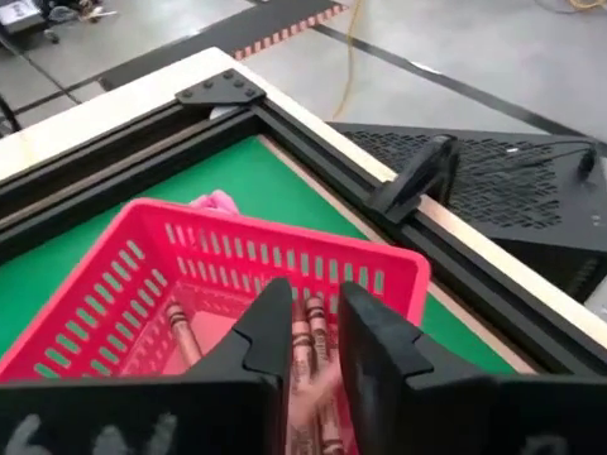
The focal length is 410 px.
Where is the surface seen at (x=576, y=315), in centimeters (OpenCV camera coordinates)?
(12.6, 4.1, 19.7)

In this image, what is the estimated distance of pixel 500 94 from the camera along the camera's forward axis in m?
1.742

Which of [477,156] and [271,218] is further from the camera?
[477,156]

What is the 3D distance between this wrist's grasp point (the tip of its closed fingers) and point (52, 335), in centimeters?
13.1

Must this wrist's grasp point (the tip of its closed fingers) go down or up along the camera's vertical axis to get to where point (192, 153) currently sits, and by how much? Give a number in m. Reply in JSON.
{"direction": "up", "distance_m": 0.076}

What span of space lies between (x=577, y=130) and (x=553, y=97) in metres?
0.217

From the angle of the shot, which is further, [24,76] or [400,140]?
[24,76]

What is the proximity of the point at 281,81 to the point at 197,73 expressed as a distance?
67.71 inches

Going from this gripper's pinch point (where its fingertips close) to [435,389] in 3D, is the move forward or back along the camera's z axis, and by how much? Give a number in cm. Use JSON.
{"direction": "back", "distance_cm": 5.8}

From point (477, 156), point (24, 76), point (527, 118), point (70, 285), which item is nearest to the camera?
point (70, 285)

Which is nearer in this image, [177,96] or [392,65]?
[177,96]

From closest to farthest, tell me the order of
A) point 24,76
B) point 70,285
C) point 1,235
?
point 70,285 < point 1,235 < point 24,76

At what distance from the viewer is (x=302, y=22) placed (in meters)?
2.376

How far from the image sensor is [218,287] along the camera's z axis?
0.230 meters

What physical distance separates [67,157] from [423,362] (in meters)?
0.337

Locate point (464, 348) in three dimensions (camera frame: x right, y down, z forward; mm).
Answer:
(78, 59, 204)

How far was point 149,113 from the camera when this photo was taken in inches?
13.47

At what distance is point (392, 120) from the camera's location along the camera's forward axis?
5.631ft

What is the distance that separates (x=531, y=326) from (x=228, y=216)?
0.151 metres

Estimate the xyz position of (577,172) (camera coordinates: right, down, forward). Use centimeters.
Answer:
(40.5, -8.2, 63.2)

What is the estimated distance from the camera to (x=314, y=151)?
0.292 metres

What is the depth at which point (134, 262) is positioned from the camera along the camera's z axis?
0.689ft

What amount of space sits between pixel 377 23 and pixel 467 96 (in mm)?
847

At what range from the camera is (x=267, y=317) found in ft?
0.262

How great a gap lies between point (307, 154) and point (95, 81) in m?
2.401

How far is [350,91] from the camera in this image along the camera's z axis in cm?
189.5

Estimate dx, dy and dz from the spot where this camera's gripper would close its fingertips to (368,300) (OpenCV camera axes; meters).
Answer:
(0.011, -0.003, -0.020)
